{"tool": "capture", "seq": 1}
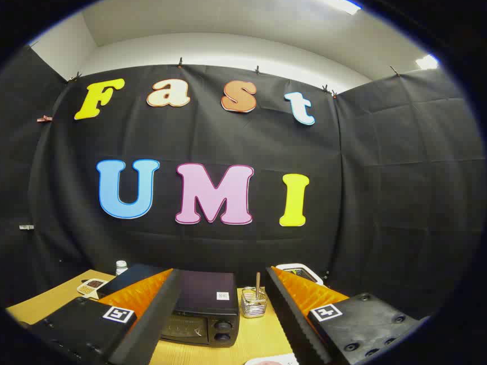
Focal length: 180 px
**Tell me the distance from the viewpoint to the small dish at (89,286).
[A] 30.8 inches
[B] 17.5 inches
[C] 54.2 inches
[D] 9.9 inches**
B

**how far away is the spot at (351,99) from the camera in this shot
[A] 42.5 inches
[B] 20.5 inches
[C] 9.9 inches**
A

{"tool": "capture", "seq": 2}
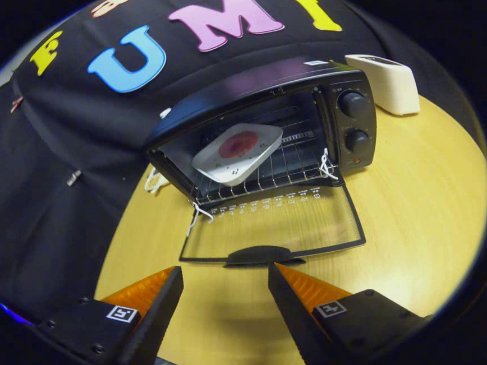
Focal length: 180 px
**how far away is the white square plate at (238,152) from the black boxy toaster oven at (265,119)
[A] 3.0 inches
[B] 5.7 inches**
B

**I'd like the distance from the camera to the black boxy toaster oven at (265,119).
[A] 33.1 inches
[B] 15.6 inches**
B

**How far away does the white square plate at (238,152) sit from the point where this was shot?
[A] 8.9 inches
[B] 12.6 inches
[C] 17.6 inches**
B

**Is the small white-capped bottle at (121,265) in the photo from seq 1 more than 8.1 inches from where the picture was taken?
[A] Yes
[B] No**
A

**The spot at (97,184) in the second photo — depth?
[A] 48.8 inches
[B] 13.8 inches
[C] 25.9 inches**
C

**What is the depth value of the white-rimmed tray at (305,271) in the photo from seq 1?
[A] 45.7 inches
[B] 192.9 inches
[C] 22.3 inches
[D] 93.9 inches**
C

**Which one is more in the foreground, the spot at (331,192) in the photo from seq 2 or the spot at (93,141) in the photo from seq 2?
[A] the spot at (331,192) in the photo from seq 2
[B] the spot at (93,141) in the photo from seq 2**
A

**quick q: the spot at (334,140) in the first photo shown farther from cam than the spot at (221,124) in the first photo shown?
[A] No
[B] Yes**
B

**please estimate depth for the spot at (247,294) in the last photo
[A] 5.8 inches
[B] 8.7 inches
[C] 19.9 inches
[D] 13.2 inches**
B

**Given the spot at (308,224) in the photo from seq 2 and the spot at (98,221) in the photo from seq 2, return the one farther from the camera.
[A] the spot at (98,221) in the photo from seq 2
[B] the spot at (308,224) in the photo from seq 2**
A

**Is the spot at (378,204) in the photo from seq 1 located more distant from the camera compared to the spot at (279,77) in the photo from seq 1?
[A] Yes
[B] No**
B

